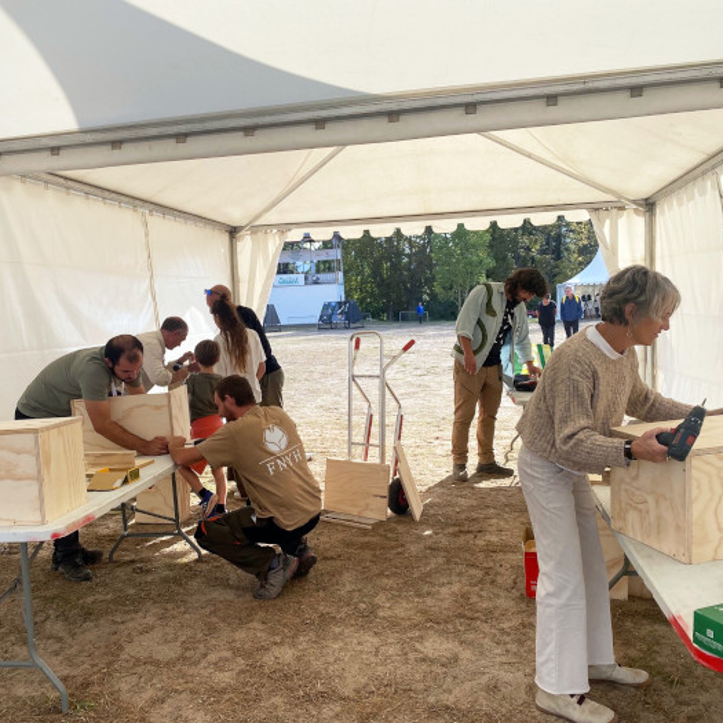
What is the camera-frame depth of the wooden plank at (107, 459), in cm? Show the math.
Edges: (85, 460), (135, 458)
Actual size parallel to the image plane ≈ 24.8 cm
Size in the image = √((135 - 85)² + (460 - 458)²) = 50 px
Focal length ≈ 680 px
Depth = focal length × actual size / size in the image = 680 × 24.8 / 50 = 337.3 cm
